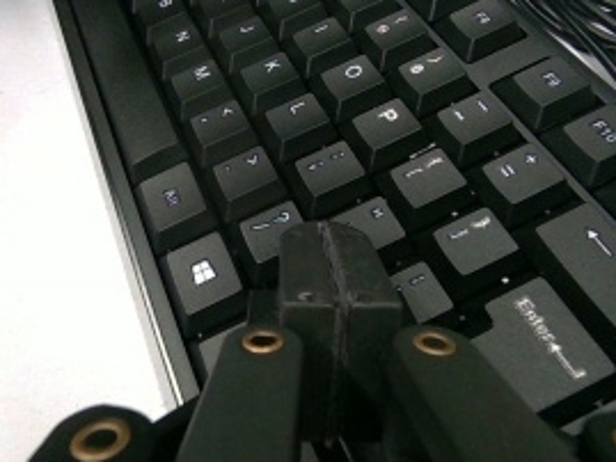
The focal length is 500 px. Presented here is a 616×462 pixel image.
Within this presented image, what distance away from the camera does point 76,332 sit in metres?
0.129

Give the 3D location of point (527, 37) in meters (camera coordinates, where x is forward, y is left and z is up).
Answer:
(0.141, -0.060, 0.053)

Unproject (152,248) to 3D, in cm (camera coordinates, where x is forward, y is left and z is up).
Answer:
(12.5, 4.0, -0.4)

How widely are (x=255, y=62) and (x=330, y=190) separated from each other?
0.054 metres

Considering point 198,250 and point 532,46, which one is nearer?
point 198,250

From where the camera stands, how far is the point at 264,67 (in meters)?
0.144

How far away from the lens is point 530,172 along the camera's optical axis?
0.385ft

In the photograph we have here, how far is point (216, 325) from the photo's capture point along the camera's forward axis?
0.112m

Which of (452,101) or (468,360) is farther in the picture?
(452,101)

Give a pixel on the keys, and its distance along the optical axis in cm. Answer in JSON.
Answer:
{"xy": [335, 99], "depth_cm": 13.5}

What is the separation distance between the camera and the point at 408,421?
0.207ft

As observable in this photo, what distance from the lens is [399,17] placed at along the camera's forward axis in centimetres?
14.6

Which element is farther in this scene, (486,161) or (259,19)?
(259,19)

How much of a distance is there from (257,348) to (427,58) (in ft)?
0.335

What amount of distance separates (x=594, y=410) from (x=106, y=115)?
14.5 centimetres

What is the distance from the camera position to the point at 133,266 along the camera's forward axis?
0.125m

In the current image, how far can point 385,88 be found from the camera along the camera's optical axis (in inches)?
5.38

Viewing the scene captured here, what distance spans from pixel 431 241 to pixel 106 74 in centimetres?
11.3
